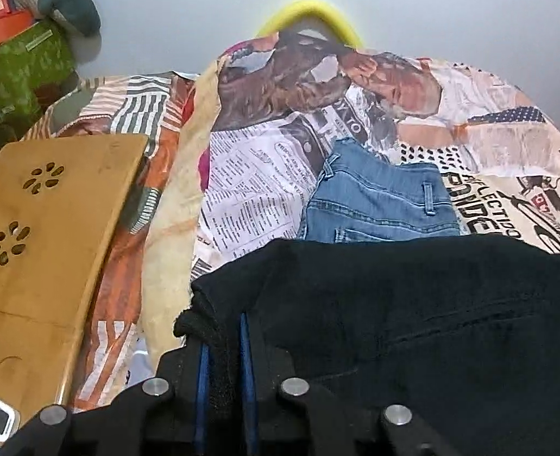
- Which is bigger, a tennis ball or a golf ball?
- A tennis ball.
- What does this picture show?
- Black fabric lies in front of a piece of blue denim on a patterned cloth, with a wooden panel with paw-shaped cutouts on the left.
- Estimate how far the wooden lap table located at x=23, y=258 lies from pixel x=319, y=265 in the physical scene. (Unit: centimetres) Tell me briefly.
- Roughly 39.7 centimeters.
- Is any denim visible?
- Yes, a blue piece.
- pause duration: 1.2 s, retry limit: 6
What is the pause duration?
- 1.2 s
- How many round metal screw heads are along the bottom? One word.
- Four
